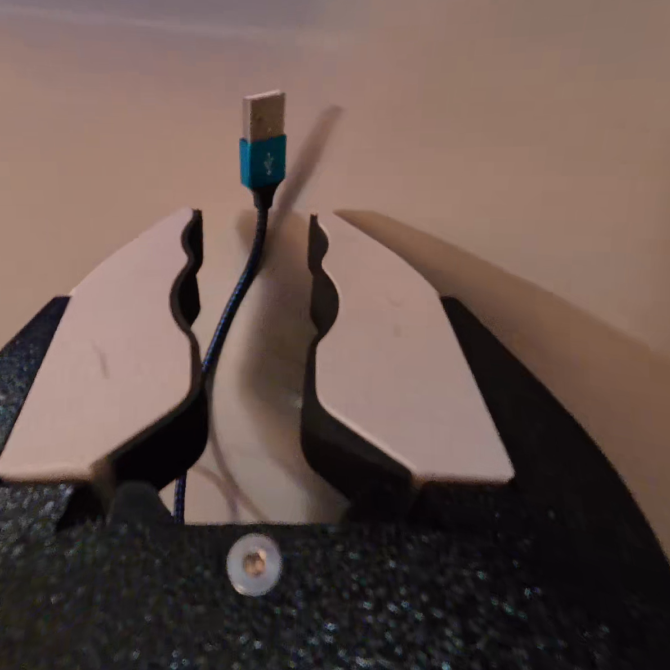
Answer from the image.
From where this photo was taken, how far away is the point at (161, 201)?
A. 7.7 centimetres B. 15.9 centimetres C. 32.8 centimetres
B. 15.9 centimetres
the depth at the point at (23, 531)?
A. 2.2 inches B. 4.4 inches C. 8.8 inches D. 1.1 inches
A. 2.2 inches
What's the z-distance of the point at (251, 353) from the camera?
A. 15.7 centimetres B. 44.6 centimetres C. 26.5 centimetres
A. 15.7 centimetres
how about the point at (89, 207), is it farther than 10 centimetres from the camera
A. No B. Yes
B. Yes
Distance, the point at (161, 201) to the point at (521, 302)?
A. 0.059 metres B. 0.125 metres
B. 0.125 metres
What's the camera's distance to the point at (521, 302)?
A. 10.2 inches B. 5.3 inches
B. 5.3 inches
